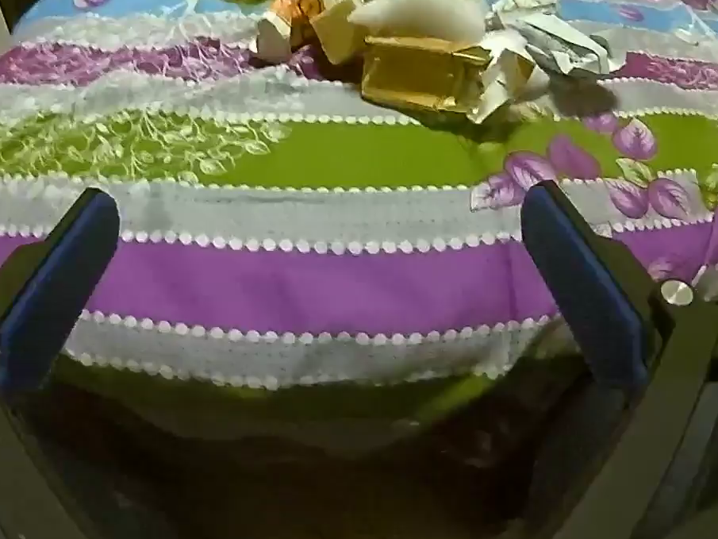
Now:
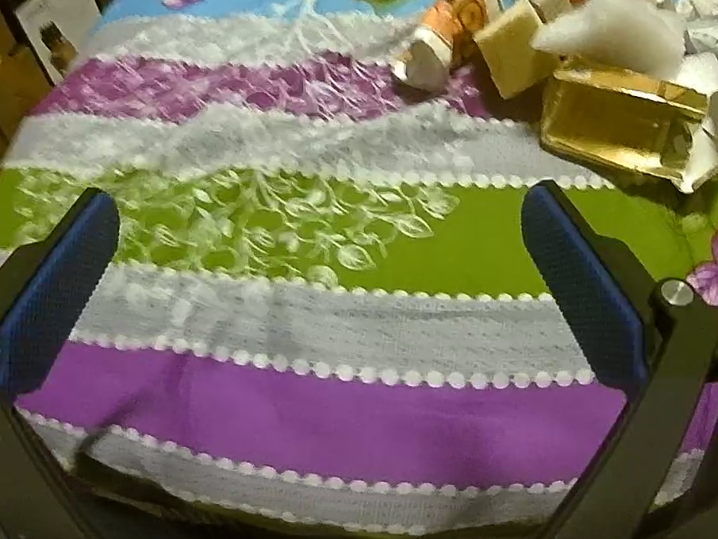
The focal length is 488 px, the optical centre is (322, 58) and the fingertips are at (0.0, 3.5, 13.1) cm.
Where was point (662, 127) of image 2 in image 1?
[457, 76]
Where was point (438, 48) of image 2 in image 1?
[279, 24]
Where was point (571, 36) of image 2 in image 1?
[377, 10]
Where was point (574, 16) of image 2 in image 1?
out of view
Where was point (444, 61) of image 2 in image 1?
[284, 35]
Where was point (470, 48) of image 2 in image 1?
[308, 30]
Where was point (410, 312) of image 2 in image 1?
[250, 198]
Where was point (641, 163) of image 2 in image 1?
[439, 103]
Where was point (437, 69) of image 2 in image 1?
[279, 41]
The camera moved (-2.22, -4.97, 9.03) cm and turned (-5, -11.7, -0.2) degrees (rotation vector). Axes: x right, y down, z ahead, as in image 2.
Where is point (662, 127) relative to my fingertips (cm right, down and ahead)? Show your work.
In image 1: (457, 76)
Lens distortion: too large to triangulate
Depth ~ 20.4 cm
Right of the camera ~ 17.4 cm
Down from the camera ~ 3.5 cm
From the fingertips = (right, down, depth) - fingertips = (17.4, 3.5, 20.4) - (0.0, 3.5, 13.1) = (17.4, 0.0, 7.3) cm
Would closing now pinch that exact spot? no
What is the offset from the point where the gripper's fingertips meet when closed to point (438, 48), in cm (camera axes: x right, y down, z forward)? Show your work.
In image 1: (279, 24)
Lens distortion: small
With the camera's turn undone = (279, 24) rotated by (5, 11.7, 0.2) degrees = (379, -19)
Parallax in y = -19 - 48 = -67 px
Pixels from centre = -19 - 58 = -77 px
Depth = (focal length * move down - pixels from centre * move ahead) / parallax = (488 * (-4.97) - (-77) * 9.03) / (-67) = (-2425.36 - (-695.31)) / (-67) = -1730.05 / (-67) = 25.8 cm
Right of the camera = (x - centre x) * depth / focal length = (438 - 322) * 25.8 / 488 = 6.1 cm
Down from the camera = (y - centre y) * depth / focal length = (48 - 58) * 25.8 / 488 = -0.5 cm
From the fingertips = (right, down, depth) - fingertips = (6.1, -0.5, 25.8) - (0.0, 3.5, 13.1) = (6.1, -4.0, 12.7) cm
Would closing now pinch that exact spot? no
